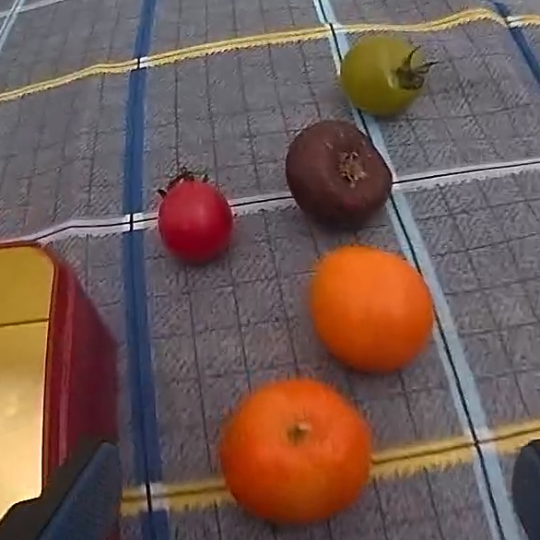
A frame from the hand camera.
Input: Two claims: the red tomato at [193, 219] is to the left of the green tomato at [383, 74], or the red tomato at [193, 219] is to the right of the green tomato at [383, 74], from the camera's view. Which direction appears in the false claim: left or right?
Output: Right
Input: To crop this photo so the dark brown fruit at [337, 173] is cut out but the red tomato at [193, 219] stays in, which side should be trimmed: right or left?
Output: Right
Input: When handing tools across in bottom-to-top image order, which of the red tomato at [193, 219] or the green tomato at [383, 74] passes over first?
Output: The red tomato
